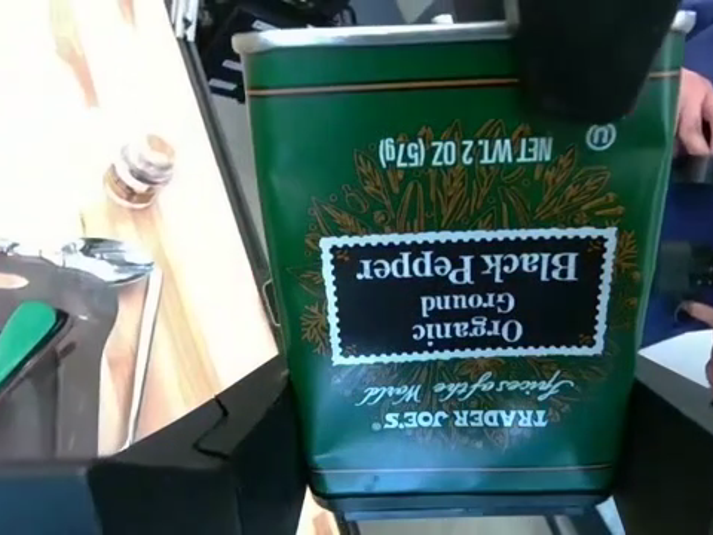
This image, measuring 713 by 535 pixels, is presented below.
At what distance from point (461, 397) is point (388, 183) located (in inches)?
1.40

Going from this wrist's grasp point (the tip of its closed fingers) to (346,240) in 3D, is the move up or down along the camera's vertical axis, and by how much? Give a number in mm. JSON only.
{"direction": "up", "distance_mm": 24}

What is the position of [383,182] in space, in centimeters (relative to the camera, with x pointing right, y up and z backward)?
(0.4, 1.1, -6.5)

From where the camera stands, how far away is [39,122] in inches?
15.54

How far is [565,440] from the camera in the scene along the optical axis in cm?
7.6

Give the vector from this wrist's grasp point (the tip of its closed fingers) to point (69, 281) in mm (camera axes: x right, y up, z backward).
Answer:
(-186, 12, -186)

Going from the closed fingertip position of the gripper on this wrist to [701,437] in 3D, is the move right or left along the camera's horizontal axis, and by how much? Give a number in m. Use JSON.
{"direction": "right", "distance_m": 0.025}

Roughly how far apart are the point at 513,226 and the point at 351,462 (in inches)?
1.87

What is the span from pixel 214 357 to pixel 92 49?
0.978 feet

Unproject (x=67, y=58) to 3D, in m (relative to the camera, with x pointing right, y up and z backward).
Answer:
(-0.245, 0.178, -0.435)

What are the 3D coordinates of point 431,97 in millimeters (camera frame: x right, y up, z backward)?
(10, 21, -60)

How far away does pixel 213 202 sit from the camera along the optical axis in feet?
1.555

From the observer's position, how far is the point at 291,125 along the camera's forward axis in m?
0.064

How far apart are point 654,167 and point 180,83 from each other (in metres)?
0.527

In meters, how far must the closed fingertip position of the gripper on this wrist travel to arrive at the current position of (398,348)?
0.039

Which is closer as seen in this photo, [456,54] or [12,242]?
[456,54]

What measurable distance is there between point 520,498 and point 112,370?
1.117 feet

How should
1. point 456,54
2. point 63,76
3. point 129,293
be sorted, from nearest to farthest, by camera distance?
point 456,54
point 129,293
point 63,76

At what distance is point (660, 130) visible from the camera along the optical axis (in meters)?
0.058

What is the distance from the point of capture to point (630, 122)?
5.8cm

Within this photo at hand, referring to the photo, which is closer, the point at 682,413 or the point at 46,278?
the point at 682,413

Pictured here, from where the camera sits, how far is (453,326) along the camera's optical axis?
71mm

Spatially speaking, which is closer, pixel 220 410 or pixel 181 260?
pixel 220 410

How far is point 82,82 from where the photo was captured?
43.4 cm

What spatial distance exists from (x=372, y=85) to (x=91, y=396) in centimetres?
33.7

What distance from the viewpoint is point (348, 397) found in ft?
0.252

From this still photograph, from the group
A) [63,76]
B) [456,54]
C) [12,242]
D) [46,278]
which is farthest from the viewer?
[63,76]
